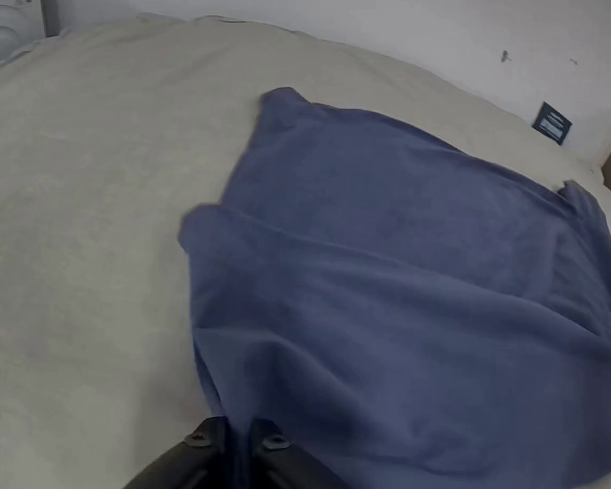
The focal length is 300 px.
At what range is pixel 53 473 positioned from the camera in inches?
3.14

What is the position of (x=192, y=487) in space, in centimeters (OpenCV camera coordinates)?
(-2.7, 6.3, 5.7)

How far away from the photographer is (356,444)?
13.3 cm

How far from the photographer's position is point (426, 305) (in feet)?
0.616

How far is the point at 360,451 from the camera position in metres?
0.133

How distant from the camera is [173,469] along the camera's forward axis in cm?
6.1

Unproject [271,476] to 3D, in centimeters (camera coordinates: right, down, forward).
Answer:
(-0.7, 6.4, 6.7)

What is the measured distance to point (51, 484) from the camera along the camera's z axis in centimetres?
7.6

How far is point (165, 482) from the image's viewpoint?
55 millimetres

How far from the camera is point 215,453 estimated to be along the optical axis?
2.92 inches

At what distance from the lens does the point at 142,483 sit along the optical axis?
0.169ft
